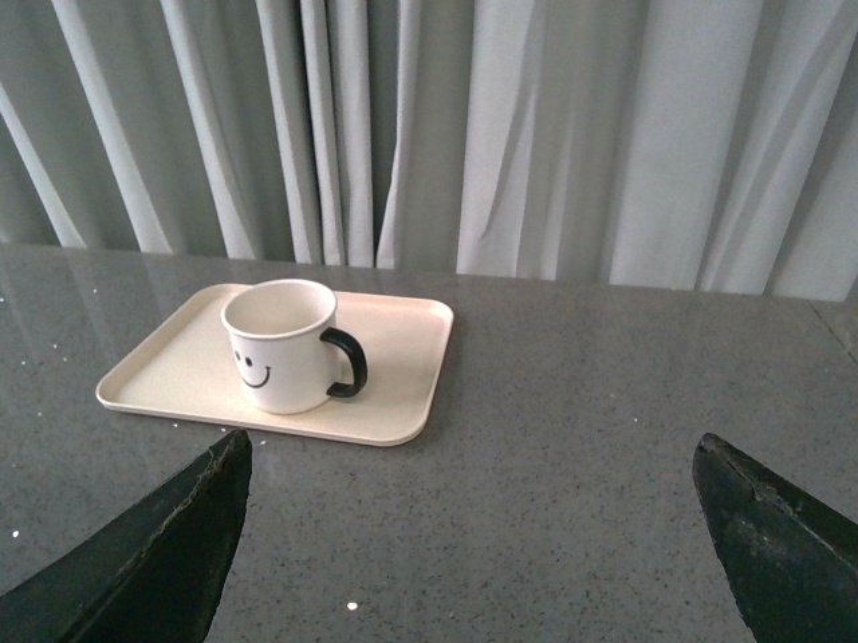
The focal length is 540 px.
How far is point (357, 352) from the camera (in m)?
0.44
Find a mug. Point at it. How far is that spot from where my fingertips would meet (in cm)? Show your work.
Where the fingertips would meet: pixel (471, 447), depth ≈ 10.0 cm
Mug: pixel (260, 315), depth ≈ 48.6 cm
Ahead = object depth − fingertip depth = 48.6 − 10.0 = 38.6 cm
Right of the fingertips ≈ -16.1 cm
Down from the fingertips ≈ -3.4 cm
Distance = √(ahead² + right² + down²) = √(38.6² + (-16.1)² + (-3.4)²) = 42.0 cm
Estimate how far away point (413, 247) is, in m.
0.70
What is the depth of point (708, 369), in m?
0.52
